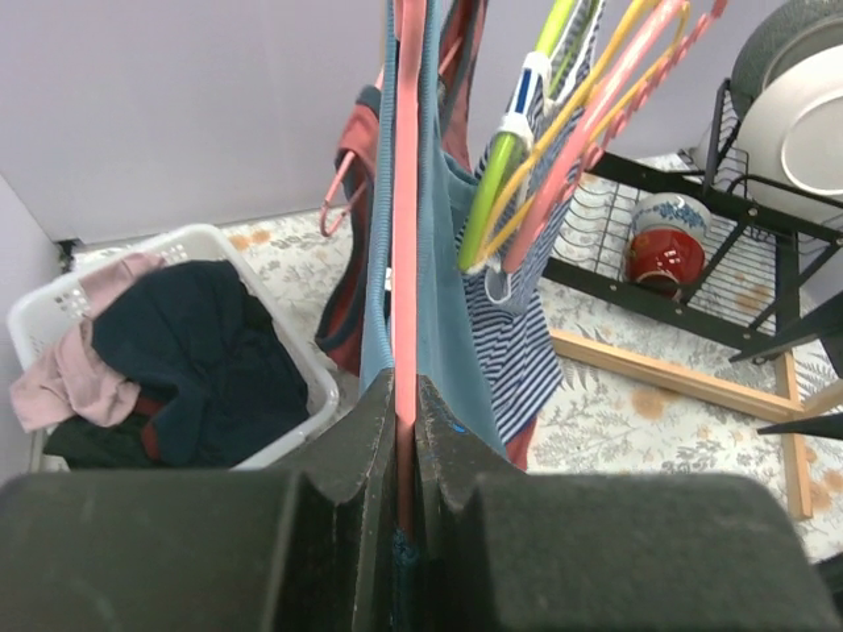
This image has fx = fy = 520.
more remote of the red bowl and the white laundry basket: red bowl
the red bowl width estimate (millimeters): 101
